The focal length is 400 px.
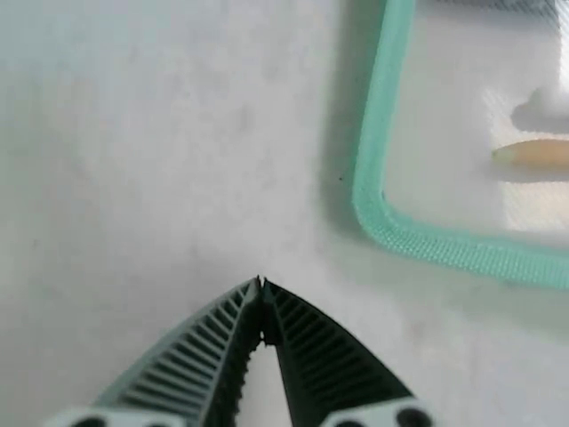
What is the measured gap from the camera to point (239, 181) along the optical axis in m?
0.18

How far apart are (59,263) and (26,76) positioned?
90 millimetres

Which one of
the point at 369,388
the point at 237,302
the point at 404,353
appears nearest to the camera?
the point at 369,388

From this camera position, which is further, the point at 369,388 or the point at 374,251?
the point at 374,251

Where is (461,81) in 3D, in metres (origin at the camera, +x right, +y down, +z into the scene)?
(0.077, -0.057, 0.177)

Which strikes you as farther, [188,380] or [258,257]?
[258,257]

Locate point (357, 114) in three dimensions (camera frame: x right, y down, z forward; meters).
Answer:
(0.032, -0.043, 0.179)

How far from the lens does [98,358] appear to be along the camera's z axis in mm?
170

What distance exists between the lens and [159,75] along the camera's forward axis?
0.609 ft

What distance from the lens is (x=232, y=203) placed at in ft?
0.58

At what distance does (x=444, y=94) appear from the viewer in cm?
17.7

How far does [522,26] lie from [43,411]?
263 mm

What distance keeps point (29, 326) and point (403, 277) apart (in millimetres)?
161

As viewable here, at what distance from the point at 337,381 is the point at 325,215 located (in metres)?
0.09

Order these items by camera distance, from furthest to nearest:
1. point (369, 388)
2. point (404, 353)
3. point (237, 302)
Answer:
point (404, 353) > point (237, 302) > point (369, 388)

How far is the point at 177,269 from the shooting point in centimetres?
17.4

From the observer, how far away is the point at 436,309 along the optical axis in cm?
16.6

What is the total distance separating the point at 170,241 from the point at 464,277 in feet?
0.41

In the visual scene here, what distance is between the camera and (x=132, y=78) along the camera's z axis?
18.5 centimetres

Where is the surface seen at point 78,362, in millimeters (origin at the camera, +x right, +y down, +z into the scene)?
(-88, 64, 170)

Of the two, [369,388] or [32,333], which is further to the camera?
[32,333]

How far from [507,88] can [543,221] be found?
59 mm

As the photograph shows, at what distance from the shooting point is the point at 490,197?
0.558ft
